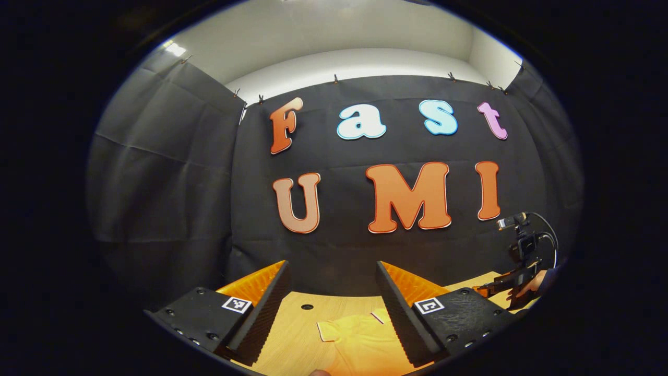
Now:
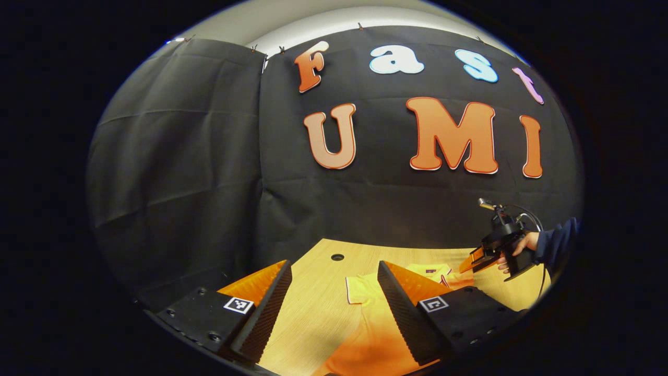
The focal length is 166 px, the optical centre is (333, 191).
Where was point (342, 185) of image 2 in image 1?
[307, 247]
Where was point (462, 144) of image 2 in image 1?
[416, 206]
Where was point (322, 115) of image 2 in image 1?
[290, 181]
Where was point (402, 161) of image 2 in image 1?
[361, 226]
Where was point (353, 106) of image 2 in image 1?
[317, 176]
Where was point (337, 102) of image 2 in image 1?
[304, 169]
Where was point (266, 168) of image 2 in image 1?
[236, 226]
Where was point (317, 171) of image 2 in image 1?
[284, 234]
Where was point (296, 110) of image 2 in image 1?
[266, 172]
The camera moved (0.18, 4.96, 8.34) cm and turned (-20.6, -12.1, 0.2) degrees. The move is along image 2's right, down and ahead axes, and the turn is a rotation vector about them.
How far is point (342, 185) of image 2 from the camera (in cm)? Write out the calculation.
Match in image 1: (307, 247)
Lens distortion: too large to triangulate
Depth ≈ 77.0 cm
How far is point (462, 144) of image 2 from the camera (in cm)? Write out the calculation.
Match in image 1: (416, 206)
Lens distortion: too large to triangulate
Depth ≈ 48.6 cm
